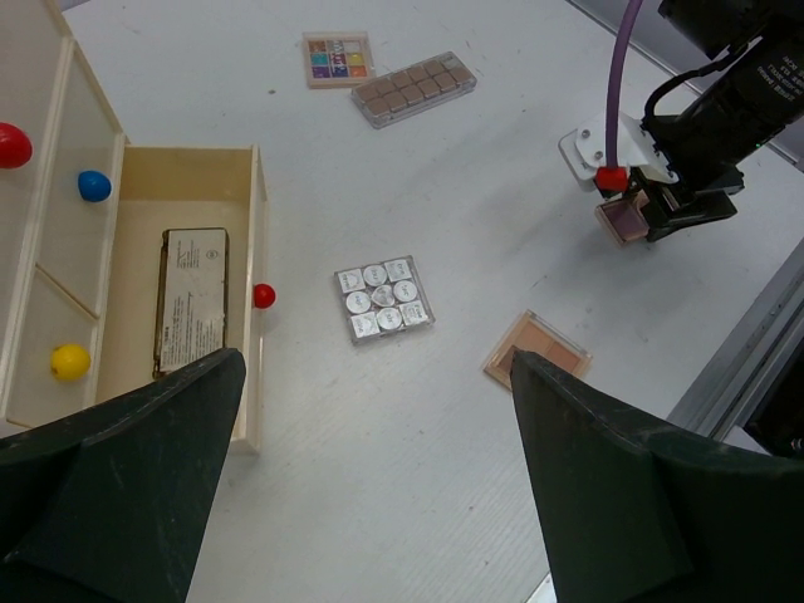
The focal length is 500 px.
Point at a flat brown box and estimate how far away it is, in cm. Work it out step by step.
Position in the image: (191, 302)
Opposite edges: (159, 298), (225, 302)
Size in the image = √((225 - 159)² + (302 - 298)²) = 66 px
Physical size ≈ 5.1 cm
Distance from the camera = focal length · physical size / size in the image = 500 · 5.1 / 66 = 38.6 cm
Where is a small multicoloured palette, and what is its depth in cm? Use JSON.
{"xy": [337, 57], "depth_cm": 52.5}
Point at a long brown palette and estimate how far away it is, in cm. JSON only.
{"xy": [412, 91], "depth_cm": 51.0}
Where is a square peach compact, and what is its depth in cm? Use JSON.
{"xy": [533, 337], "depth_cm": 42.2}
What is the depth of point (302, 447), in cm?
36.8
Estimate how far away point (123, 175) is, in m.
0.401
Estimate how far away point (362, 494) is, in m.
0.360
